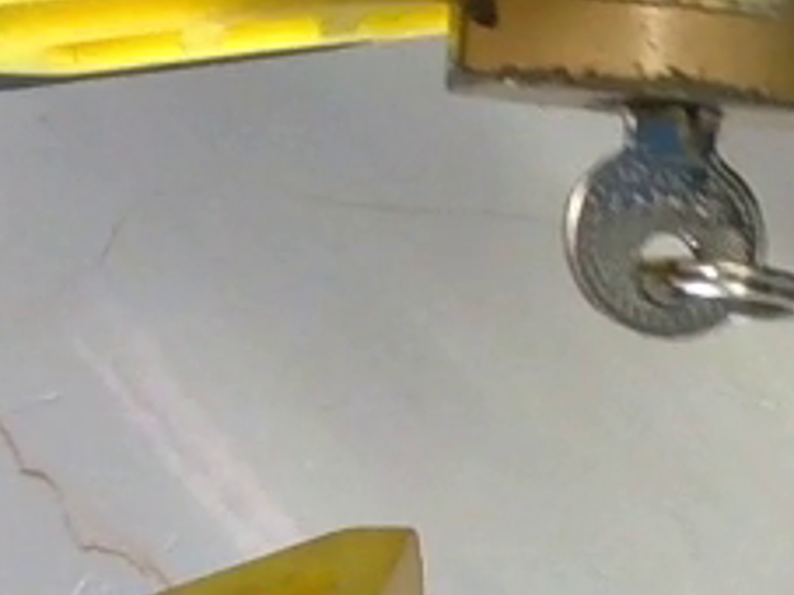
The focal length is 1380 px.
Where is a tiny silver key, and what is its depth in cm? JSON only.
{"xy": [652, 225], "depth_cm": 10.1}
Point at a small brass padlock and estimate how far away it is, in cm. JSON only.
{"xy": [673, 43], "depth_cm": 9.5}
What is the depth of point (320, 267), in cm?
17.9
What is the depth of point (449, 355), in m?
0.172
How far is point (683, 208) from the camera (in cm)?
10.1
